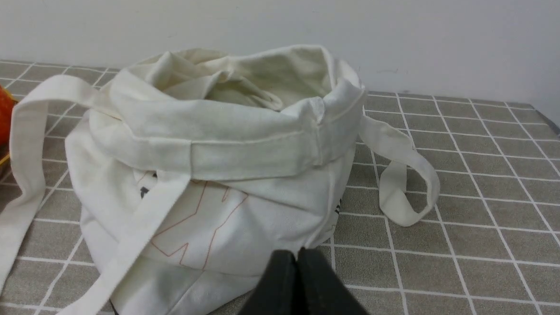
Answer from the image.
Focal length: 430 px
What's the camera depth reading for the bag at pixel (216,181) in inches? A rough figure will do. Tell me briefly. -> The depth of the bag at pixel (216,181) is 10 in.
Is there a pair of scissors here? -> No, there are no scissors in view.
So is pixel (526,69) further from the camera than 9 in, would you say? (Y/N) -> Y
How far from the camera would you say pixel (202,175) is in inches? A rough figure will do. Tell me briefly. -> The depth of pixel (202,175) is 10 in.
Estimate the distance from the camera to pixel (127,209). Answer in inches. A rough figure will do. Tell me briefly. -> The range from the camera to pixel (127,209) is 10 in.
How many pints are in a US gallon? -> 8 pints
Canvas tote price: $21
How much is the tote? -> $21
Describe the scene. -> A white fabric bag with long straps sits slumped on a dark surface marked with a grid of pale lines. Part of an orange object shows at the left edge, and a dark gripper reaches in from the bottom. A plain pale wall is behind.
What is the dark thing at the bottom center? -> It is the dark gripper of the robot or hand-held tool.
